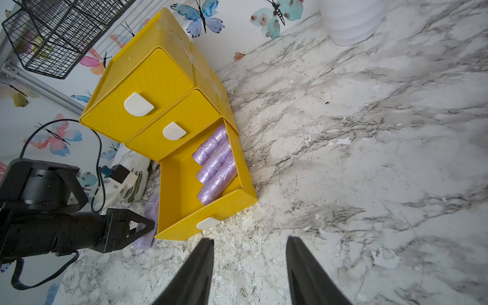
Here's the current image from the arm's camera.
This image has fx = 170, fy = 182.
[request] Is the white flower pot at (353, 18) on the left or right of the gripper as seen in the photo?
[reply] It's right for the white flower pot at (353, 18).
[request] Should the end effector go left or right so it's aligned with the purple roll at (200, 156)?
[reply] My answer: left.
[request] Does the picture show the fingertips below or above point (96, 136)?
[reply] In the picture, the fingertips are below point (96, 136).
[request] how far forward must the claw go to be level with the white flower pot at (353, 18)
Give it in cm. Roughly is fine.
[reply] Looks like 32 centimetres.
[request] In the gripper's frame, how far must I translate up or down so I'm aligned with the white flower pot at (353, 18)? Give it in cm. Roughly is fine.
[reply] Go 15 centimetres up.
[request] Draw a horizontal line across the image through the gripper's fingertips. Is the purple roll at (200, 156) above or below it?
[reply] In the image, the purple roll at (200, 156) is above the gripper's fingertips.
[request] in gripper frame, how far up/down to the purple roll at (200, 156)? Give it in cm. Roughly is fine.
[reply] Move 9 centimetres down.
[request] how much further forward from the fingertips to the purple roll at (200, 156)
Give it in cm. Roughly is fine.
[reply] Roughly 27 centimetres ahead of the tips.
